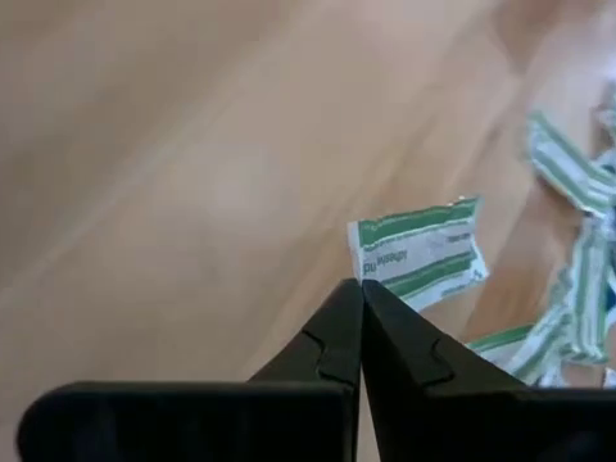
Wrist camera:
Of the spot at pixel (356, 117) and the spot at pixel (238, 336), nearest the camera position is the spot at pixel (238, 336).
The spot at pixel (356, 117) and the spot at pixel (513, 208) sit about 11 centimetres from each other.
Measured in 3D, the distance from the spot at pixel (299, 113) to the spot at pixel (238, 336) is 7 centimetres.
